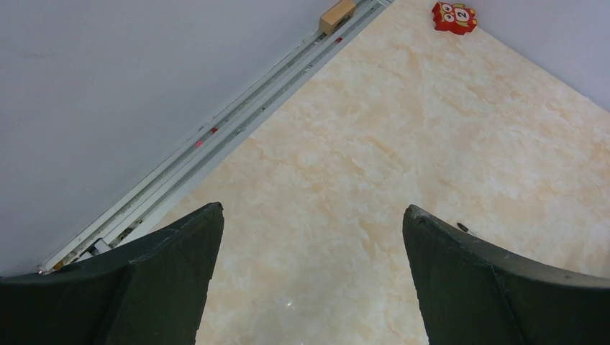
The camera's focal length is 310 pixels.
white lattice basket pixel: not visible
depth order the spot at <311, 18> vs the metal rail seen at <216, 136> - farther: the spot at <311, 18>
